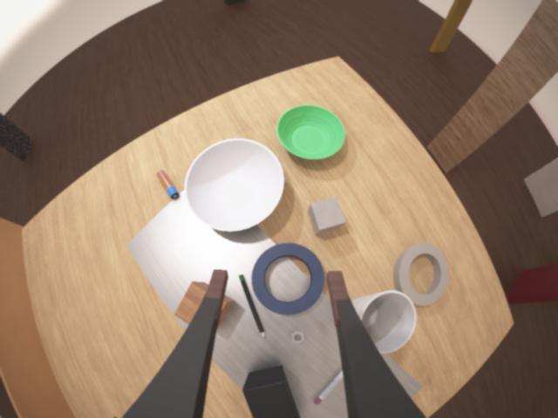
<question>Please give the horizontal and the vertical move that line up the jaws with the cup at <387, 319>. Answer in m.</question>
<answer>Right 0.172 meters, then down 0.213 meters</answer>
<question>How much farther forward along the approach axis is the pen at <251, 305> than the fingertips? Answer in m.</question>
<answer>Around 0.133 meters</answer>
<question>Using the camera on the wrist, should the hand be nudged up or down to point right at the nut at <297, 333>?</question>
<answer>Down</answer>
<question>Left or right of the claw is the cube at <325, 216>?</question>
<answer>Right</answer>
